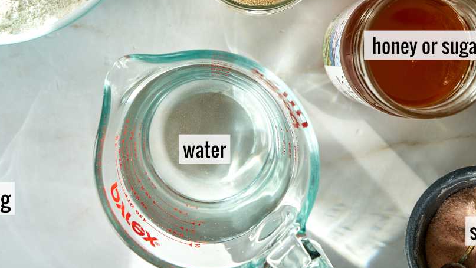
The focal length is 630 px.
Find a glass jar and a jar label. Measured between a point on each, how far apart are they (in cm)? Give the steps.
Glass jar: at (360, 69), depth ~ 32.0 cm
Jar label: at (334, 53), depth ~ 35.0 cm
Gap across the image ~ 1.0 cm
Depth gap = 35.0 - 32.0 = 3.0 cm
Straight-line distance = sqrt(gap across the image**2 + depth gap**2) = sqrt(1.0**2 + 3.0**2) = 3.2 cm
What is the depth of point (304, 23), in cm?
39.2
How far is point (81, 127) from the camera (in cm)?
39.7
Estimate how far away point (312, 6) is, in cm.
39.2
